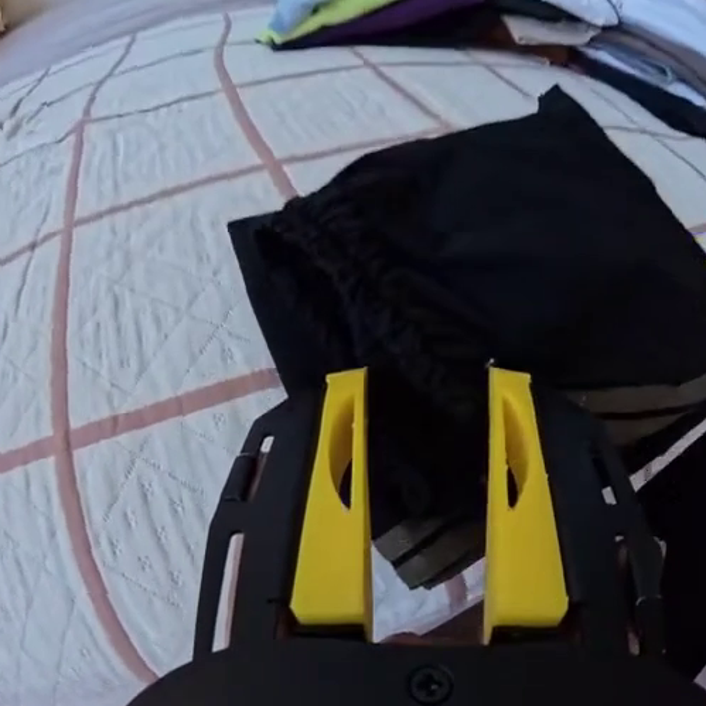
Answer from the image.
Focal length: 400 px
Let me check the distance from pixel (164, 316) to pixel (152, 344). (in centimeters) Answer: Roughly 2.6 cm
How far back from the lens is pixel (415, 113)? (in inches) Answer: Roughly 19.0 in
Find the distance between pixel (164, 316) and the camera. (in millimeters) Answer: Roughly 299 mm
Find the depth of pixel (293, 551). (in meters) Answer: Roughly 0.072 m
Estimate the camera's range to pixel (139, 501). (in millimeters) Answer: Roughly 230 mm
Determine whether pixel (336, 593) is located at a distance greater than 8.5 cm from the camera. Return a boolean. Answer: False
